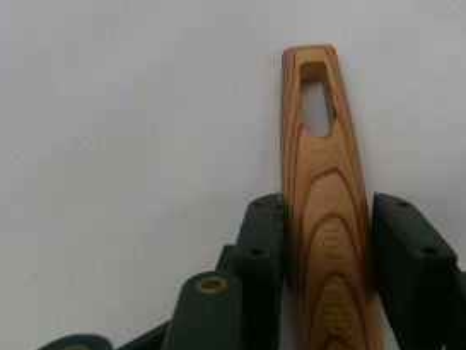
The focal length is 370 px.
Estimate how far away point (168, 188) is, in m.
0.112
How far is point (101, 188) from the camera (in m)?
0.112
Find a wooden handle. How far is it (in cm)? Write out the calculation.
Location: (338, 340)
Opposite edges: (289, 233), (368, 225)
Span in pixels = √((368 − 289)² + (233 − 225)²) = 79 px
True span ≈ 1.9 cm
Distance = focal length × true span / span in pixels = 370 × 1.9 / 79 = 8.9 cm
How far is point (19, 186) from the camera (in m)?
0.113
